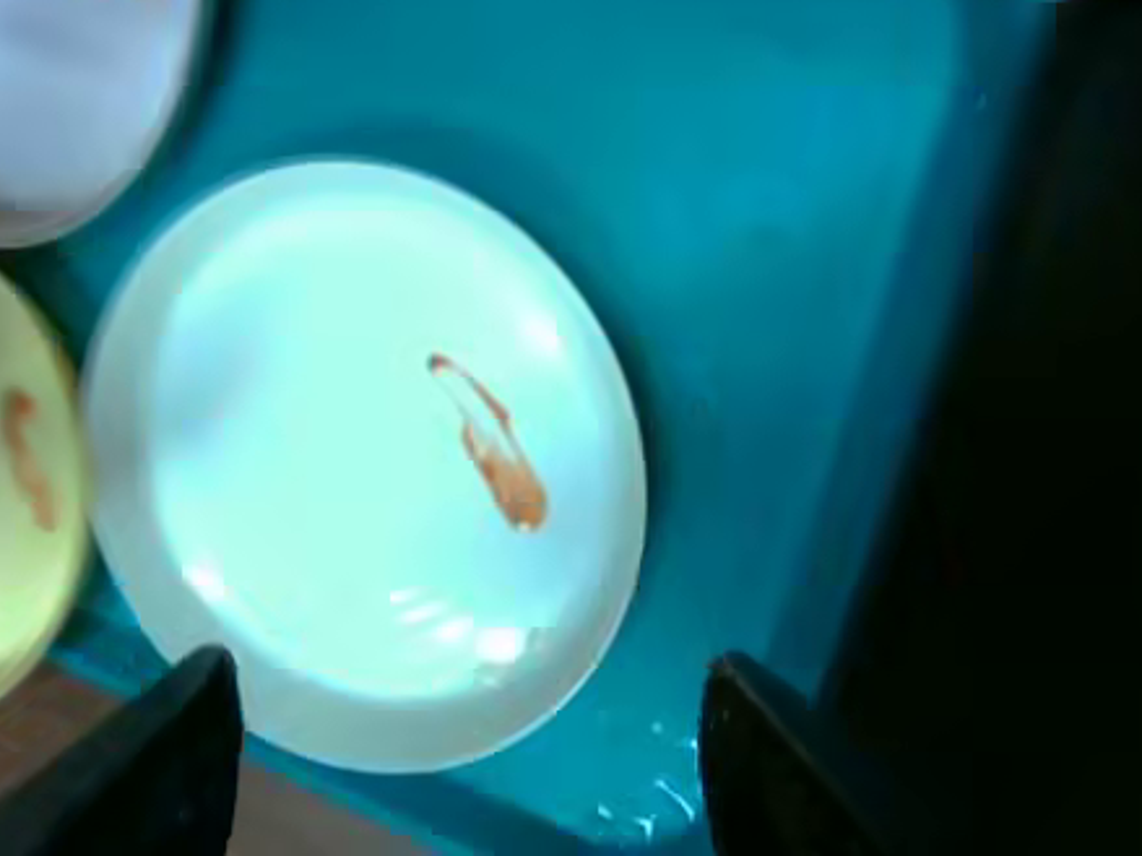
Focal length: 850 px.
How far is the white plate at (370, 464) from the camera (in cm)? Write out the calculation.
Physical size ≈ 20.6 cm
Opposite edges: (323, 162), (414, 772)
Size in pixels = √((414 − 323)² + (772 − 162)²) = 617 px
Distance from the camera = focal length × physical size / size in pixels = 850 × 20.6 / 617 = 28.4 cm
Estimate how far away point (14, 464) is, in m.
0.342
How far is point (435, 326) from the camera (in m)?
0.276
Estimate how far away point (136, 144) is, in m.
0.308
